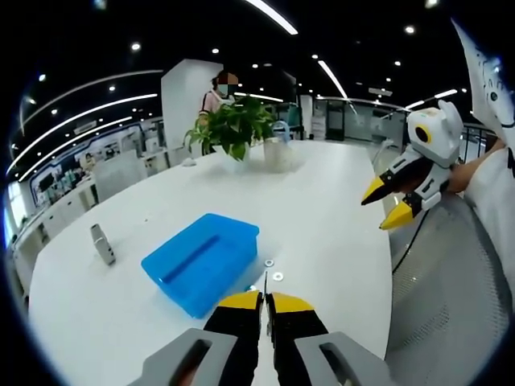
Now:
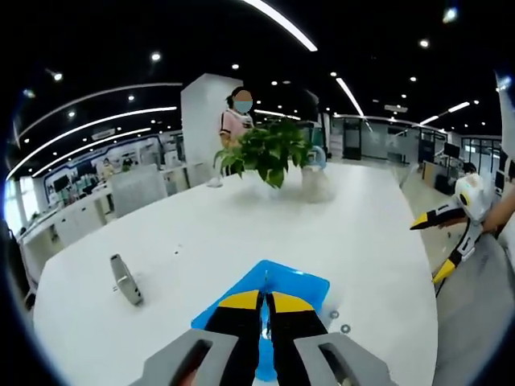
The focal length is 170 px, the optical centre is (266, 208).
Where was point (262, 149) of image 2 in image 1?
[225, 125]
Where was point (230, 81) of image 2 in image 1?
[211, 66]
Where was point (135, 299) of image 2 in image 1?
[109, 259]
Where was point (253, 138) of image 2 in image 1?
[220, 116]
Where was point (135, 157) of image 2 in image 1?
[117, 147]
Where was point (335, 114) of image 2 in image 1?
[318, 96]
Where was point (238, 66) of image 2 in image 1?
[218, 50]
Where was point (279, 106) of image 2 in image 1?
[261, 89]
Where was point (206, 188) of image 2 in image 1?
[181, 168]
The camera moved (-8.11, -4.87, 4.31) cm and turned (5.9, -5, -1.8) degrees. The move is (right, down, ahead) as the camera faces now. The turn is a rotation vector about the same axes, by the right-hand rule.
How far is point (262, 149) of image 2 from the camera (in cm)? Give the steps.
Same point in image 1: (225, 125)
Lens distortion: too large to triangulate
Estimated depth ≈ 58.0 cm
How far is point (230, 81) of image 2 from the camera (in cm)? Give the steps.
Same point in image 1: (211, 66)
Lens distortion: too large to triangulate
Estimated depth ≈ 298.7 cm
